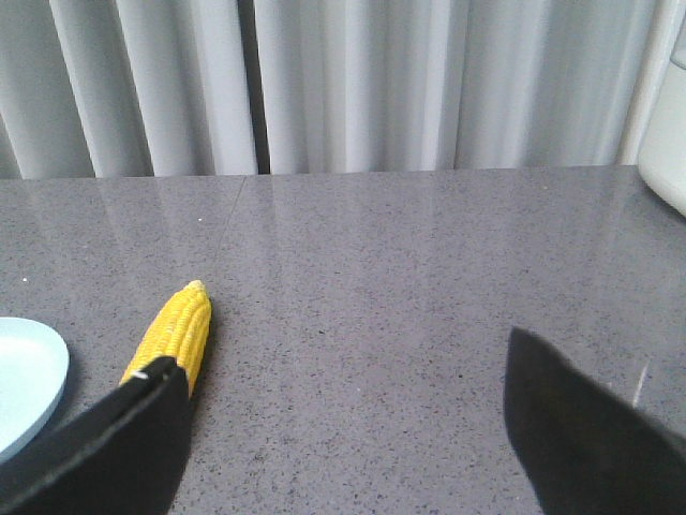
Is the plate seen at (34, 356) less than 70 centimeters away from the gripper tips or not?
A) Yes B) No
A) Yes
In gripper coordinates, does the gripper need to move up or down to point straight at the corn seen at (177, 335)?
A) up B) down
B) down
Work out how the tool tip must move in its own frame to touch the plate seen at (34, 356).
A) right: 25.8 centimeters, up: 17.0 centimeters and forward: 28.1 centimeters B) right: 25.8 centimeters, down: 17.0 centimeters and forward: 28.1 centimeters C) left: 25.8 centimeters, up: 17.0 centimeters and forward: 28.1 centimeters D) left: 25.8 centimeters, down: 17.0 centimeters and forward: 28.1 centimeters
D) left: 25.8 centimeters, down: 17.0 centimeters and forward: 28.1 centimeters
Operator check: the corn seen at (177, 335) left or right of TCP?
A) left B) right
A) left
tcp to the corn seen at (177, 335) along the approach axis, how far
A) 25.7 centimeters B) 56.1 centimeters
A) 25.7 centimeters
